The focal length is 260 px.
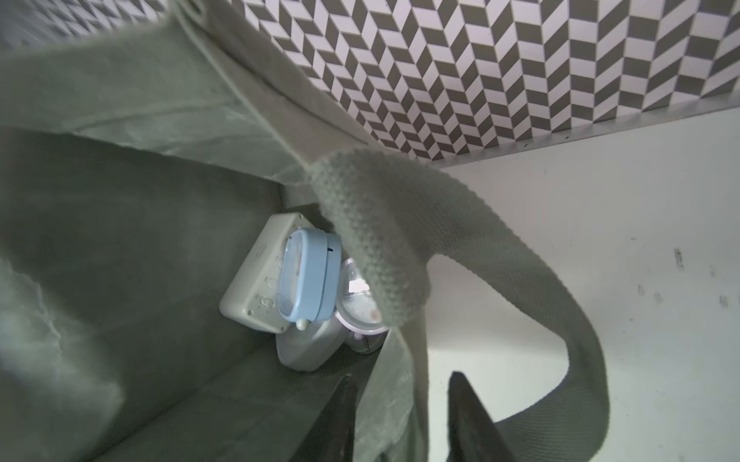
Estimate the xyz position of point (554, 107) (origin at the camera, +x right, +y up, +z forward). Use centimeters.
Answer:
(23.7, 16.3, 35.1)

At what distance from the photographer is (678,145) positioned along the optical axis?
287mm

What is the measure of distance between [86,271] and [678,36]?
549mm

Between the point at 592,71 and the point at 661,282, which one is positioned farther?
the point at 592,71

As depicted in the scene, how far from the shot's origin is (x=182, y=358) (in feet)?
0.758

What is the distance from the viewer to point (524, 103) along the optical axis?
1.173 ft

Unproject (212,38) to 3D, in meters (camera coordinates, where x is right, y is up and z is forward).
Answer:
(-0.044, 0.049, 0.069)

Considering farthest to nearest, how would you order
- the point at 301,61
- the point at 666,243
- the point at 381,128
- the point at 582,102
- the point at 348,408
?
1. the point at 381,128
2. the point at 301,61
3. the point at 582,102
4. the point at 666,243
5. the point at 348,408

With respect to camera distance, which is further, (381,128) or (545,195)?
(381,128)

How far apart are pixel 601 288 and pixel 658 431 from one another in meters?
0.114

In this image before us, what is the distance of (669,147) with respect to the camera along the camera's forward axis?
0.291 metres

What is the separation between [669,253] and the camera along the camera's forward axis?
25.0cm

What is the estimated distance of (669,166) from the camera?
11.13 inches

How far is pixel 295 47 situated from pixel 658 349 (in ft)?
1.715

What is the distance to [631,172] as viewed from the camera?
300 millimetres

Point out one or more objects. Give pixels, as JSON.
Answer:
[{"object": "loop handle", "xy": [520, 300]}, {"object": "lilac round clock", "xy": [356, 304]}]

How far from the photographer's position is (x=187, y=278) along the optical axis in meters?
0.235

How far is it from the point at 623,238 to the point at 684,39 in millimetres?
196
